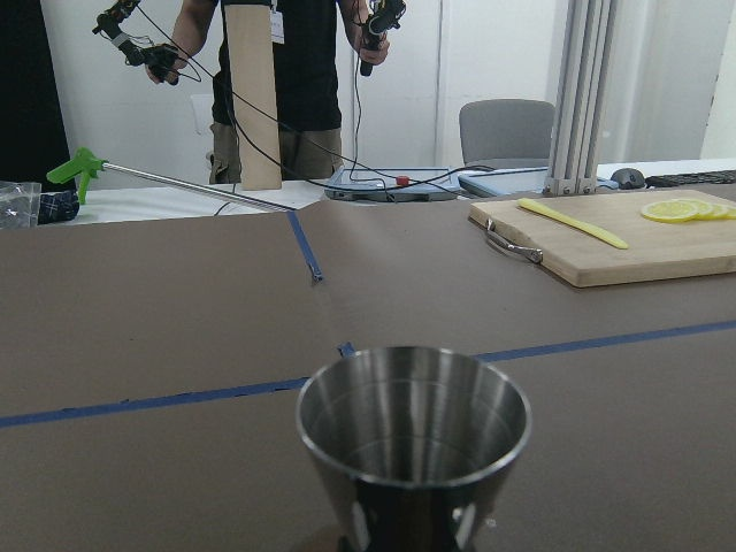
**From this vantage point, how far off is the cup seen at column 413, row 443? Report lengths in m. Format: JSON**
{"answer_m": 0.213}

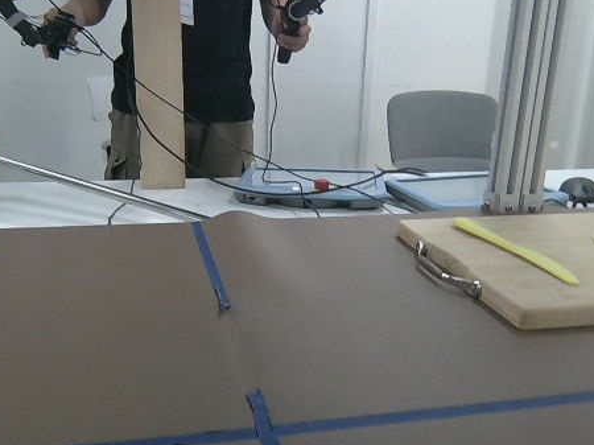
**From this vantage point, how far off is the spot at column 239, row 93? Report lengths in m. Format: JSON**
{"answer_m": 1.560}

